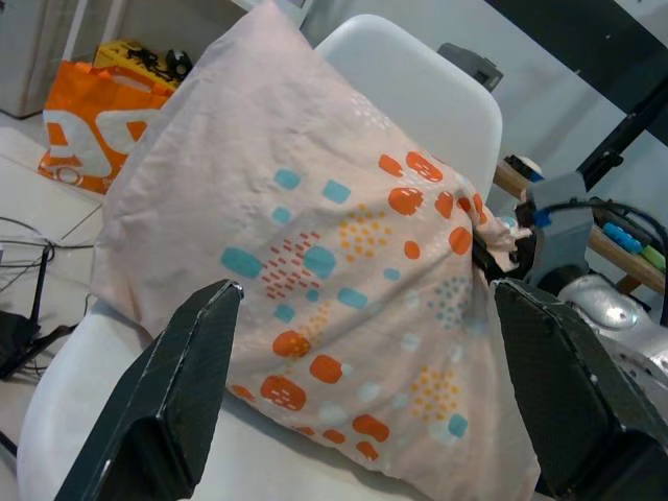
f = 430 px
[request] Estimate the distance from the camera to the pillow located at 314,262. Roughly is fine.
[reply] Roughly 396 millimeters
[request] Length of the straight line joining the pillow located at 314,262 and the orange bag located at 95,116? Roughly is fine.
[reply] Roughly 973 millimeters
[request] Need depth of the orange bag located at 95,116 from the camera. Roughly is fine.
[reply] Roughly 1080 millimeters
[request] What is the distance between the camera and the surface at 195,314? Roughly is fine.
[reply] Roughly 89 millimeters
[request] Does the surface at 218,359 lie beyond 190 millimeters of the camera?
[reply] No
